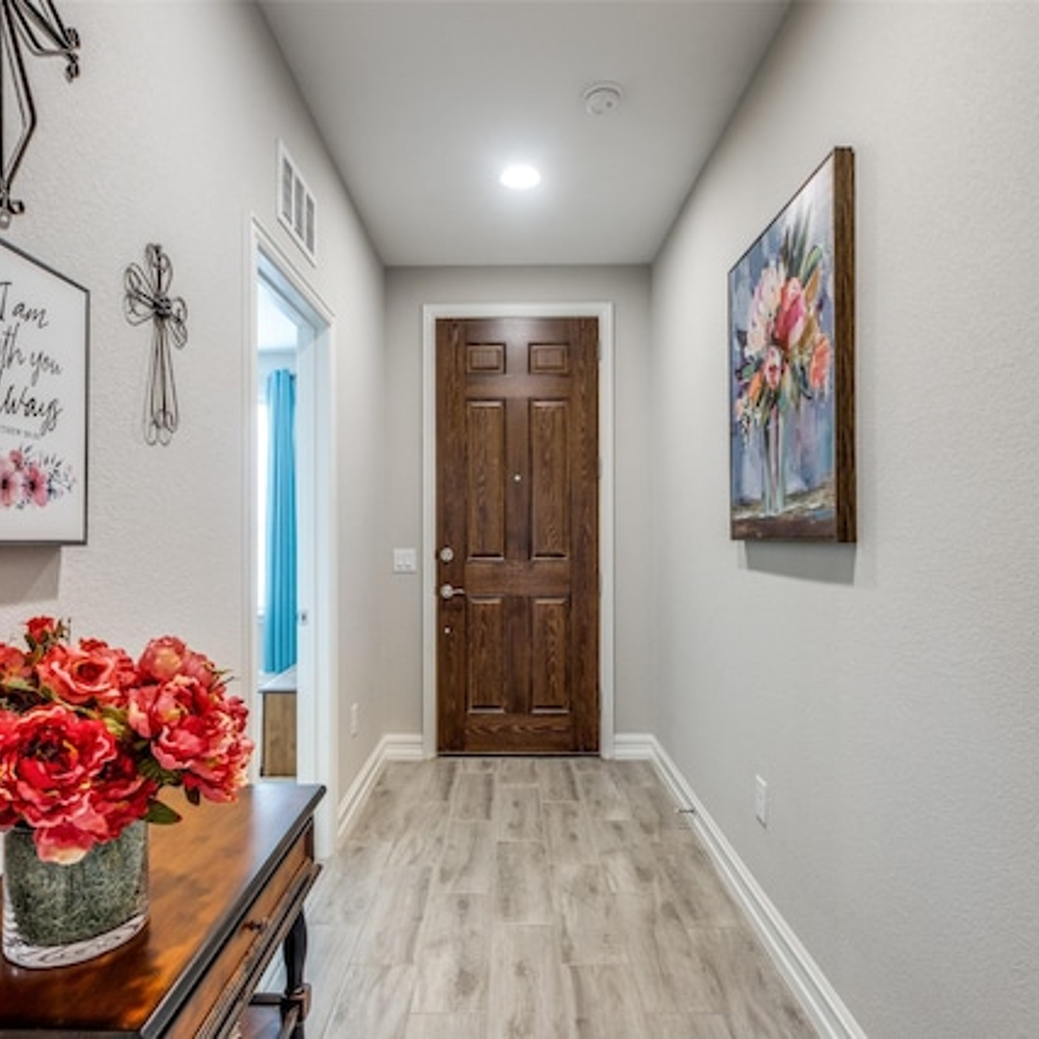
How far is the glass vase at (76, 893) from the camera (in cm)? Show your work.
Opposite edges: (1, 893), (148, 893)
True span ≈ 15.2 cm
Span in the image = 148 - 1 = 147 px
Focal length ≈ 780 px
Depth = focal length × true span / span in the image = 780 × 15.2 / 147 = 80.7 cm
